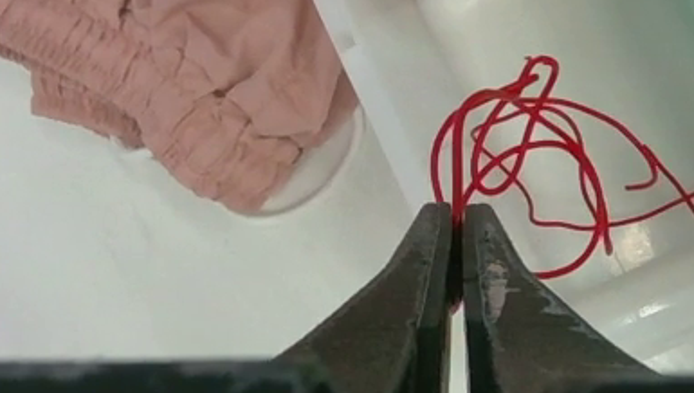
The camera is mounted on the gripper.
Given point (166, 265) and point (601, 143), return the one closer to the camera. -> point (601, 143)
Would point (121, 283) be more than 0.25 meters from the camera in this shot? -> yes
So how far away from us is point (420, 195) in this picture, in m? -> approximately 0.257 meters
camera to point (278, 247) longer than camera to point (491, 334)? -> yes
